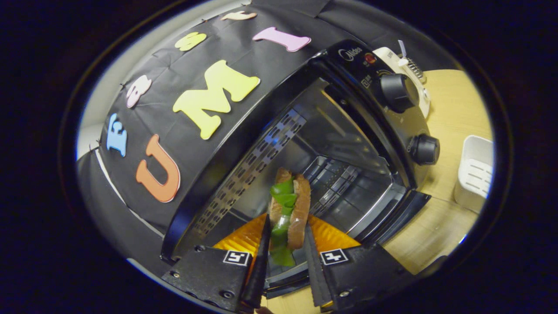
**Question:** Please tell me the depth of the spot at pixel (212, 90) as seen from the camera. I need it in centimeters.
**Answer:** 47.9

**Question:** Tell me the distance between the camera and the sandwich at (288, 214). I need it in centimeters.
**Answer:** 11.1

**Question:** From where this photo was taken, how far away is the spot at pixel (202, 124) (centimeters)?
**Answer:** 50.0

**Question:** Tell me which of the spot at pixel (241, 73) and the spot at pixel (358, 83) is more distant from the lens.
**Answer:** spot at pixel (241, 73)

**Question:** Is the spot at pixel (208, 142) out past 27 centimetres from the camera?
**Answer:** yes

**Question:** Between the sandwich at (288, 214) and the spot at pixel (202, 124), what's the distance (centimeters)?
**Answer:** 55.9

